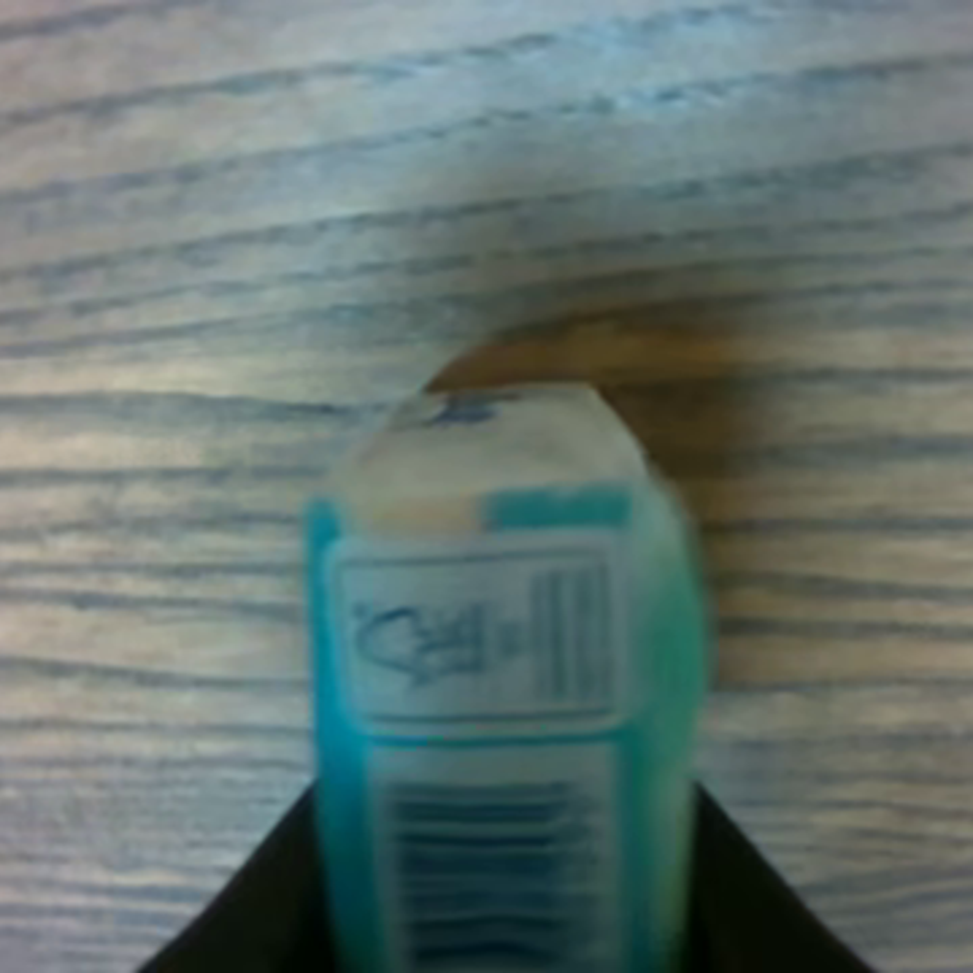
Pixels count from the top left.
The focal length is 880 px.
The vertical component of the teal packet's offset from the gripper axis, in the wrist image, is 4.1 centimetres up.
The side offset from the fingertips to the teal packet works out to 0.2 centimetres left.
